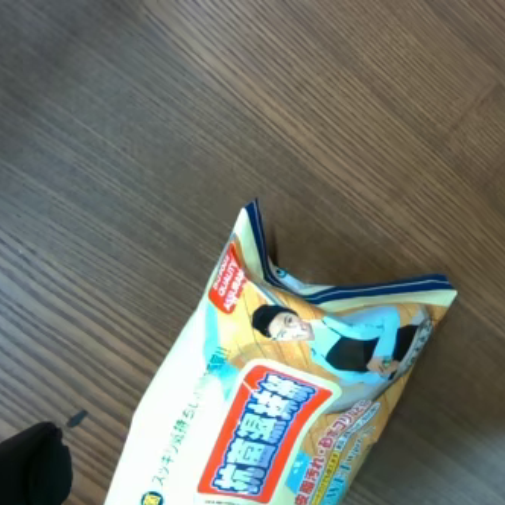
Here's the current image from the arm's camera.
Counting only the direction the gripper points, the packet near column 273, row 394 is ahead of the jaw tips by 12.5 centimetres.
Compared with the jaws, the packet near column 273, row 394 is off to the left.
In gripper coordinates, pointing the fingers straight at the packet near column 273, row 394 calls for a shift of 2.0 centimetres left and 9.1 centimetres down.
